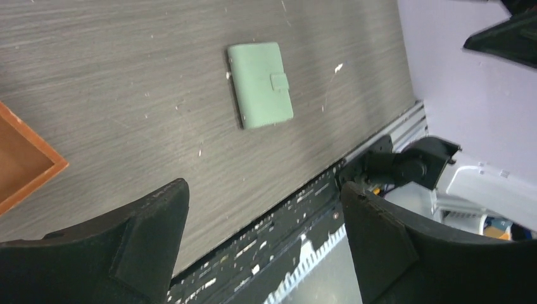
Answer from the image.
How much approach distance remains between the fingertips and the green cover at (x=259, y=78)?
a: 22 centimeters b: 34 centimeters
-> a
